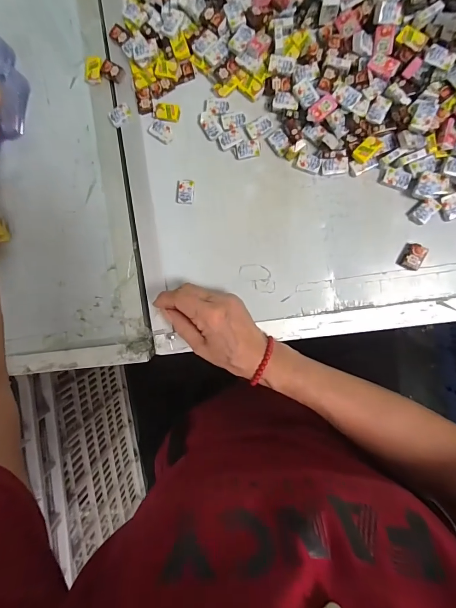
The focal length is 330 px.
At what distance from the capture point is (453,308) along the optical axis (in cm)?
36.6

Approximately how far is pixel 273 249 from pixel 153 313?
0.514 ft

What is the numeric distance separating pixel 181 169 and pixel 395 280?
0.262 meters

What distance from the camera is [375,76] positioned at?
1.099ft

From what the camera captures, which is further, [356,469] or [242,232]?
[242,232]

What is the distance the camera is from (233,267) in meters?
0.379

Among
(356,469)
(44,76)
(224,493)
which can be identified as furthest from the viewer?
(44,76)

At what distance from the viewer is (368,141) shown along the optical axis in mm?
345

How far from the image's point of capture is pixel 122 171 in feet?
1.235

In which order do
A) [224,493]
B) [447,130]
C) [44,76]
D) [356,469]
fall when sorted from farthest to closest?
[44,76] > [447,130] > [356,469] > [224,493]

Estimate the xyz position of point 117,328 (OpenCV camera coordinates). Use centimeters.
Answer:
(-13.6, 2.7, 39.6)

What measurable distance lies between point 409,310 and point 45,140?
46.4 cm

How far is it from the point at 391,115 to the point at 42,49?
0.408m

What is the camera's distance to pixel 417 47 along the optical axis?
32.2 cm

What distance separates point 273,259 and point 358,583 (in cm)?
27.0

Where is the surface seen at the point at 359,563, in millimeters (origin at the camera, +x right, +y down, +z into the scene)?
(72, 145, 207)

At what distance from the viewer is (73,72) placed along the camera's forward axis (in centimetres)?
36.6

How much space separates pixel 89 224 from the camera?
15.25 inches

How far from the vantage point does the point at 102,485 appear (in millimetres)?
898

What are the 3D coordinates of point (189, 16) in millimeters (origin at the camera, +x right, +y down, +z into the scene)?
(-43, -314, 339)

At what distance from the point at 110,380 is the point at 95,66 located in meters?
0.839

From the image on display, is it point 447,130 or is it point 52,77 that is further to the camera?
point 52,77

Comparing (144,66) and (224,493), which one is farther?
(144,66)
